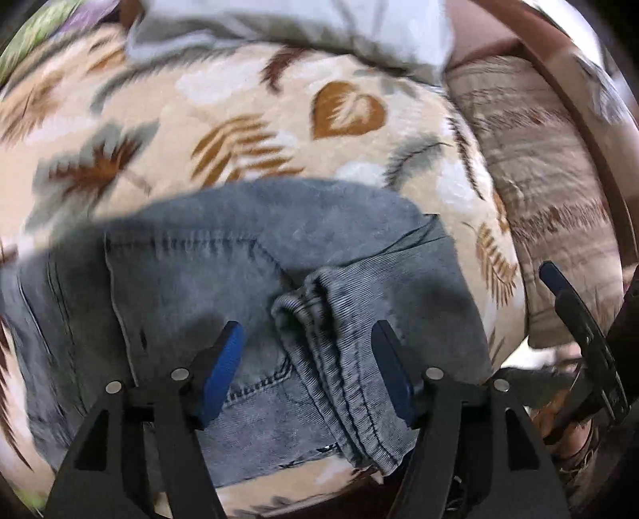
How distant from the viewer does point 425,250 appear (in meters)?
0.21

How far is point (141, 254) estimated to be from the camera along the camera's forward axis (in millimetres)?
114

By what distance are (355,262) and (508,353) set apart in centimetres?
37.8

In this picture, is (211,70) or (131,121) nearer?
(131,121)

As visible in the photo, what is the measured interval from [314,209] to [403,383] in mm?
137

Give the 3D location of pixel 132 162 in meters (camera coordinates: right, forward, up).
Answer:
(-0.161, 0.170, 0.090)

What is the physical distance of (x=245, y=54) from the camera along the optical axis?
0.26 meters

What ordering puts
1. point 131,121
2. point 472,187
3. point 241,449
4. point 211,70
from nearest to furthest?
point 241,449 → point 131,121 → point 211,70 → point 472,187

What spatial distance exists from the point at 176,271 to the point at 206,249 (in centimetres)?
2.2

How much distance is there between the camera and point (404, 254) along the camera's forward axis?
0.20 m

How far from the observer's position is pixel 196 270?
0.13 m

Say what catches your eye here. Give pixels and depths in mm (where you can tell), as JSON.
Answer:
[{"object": "brown striped cushion", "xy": [539, 191]}, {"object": "bunched ribbed cuffs", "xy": [327, 319], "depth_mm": 152}, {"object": "leaf-patterned blanket", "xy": [247, 104], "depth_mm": 234}]

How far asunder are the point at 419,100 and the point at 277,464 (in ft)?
1.94

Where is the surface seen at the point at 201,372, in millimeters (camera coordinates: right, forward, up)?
(-38, 75, -41)

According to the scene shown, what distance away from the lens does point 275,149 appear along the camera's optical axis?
0.758 ft

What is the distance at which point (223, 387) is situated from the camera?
8.4 centimetres

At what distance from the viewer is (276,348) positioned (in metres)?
0.15

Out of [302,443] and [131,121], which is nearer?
[302,443]
